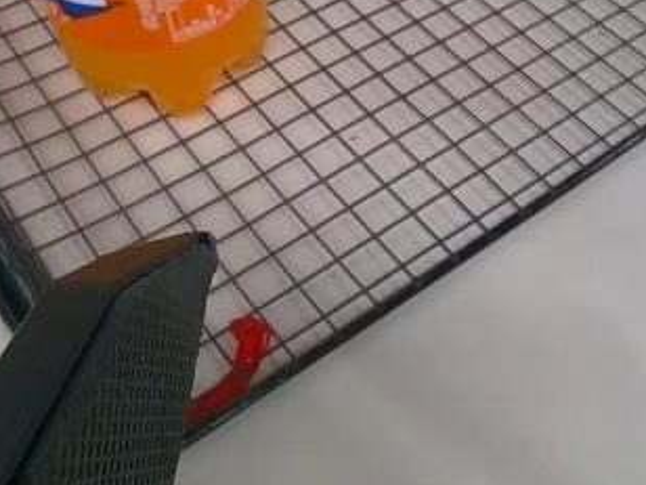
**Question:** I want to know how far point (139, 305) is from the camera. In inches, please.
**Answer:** 3.3

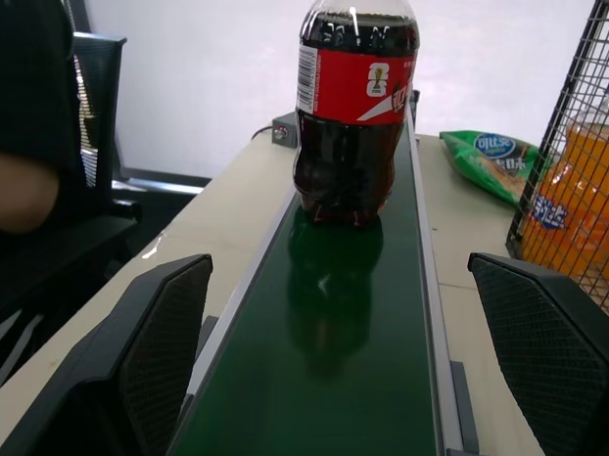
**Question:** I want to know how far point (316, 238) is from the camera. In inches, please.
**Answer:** 8.7

